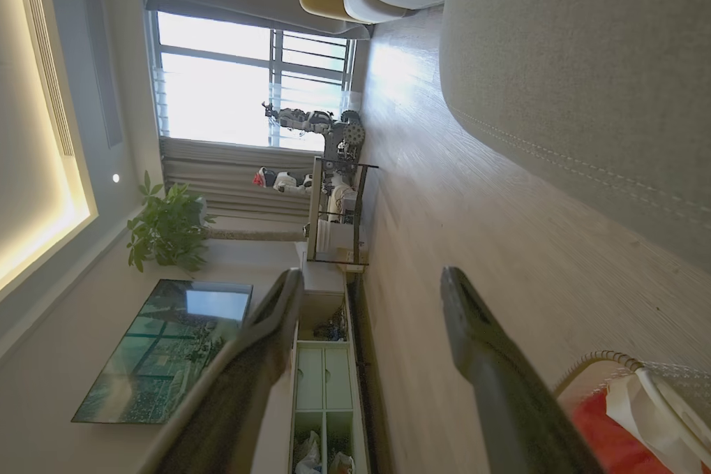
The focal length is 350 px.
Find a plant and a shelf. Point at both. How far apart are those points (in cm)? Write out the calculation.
Plant: at (165, 229), depth ≈ 308.1 cm
Shelf: at (335, 202), depth ≈ 310.3 cm
Gap across the image ≈ 153.7 cm
Depth gap = 310.3 - 308.1 = 2.2 cm
Straight-line distance = √(gap across the image² + depth gap²) = √(153.7² + 2.2²) = 153.7 cm
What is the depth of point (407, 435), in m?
1.47
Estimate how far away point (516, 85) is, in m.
0.32
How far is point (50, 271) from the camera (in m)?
2.71
